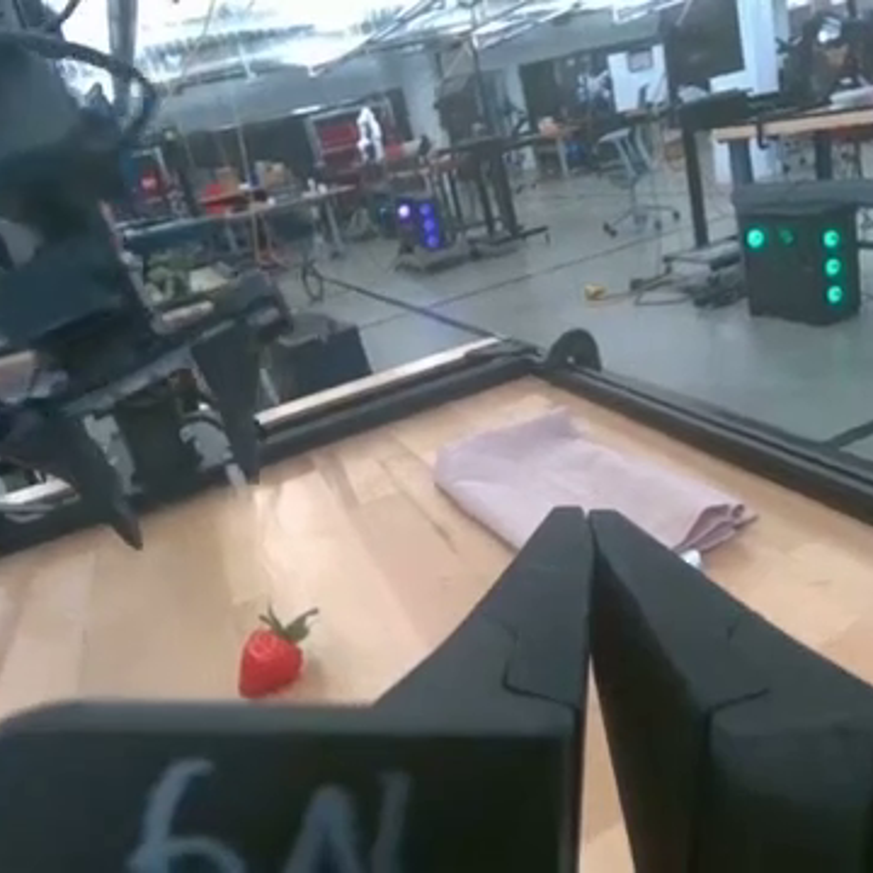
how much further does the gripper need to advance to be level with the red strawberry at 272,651 The red strawberry at 272,651 is 249 mm ahead.
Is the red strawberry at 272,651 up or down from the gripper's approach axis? Move down.
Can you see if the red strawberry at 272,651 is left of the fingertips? yep
